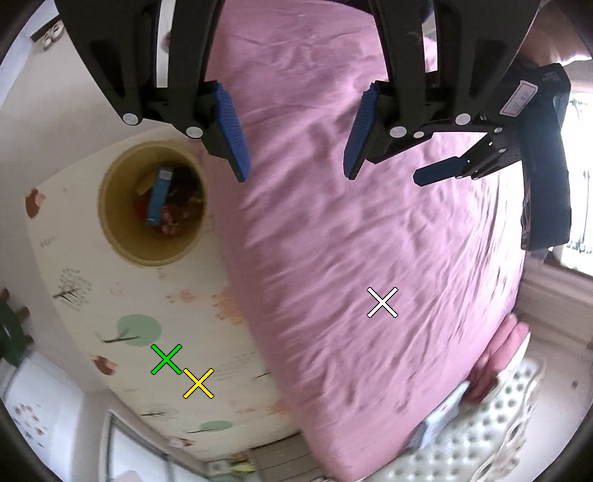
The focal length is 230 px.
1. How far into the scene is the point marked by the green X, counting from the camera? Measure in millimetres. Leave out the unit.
732
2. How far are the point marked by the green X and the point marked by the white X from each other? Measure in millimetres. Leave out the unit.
885
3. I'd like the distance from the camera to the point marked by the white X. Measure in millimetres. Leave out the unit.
381
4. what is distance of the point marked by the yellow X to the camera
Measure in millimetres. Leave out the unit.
802
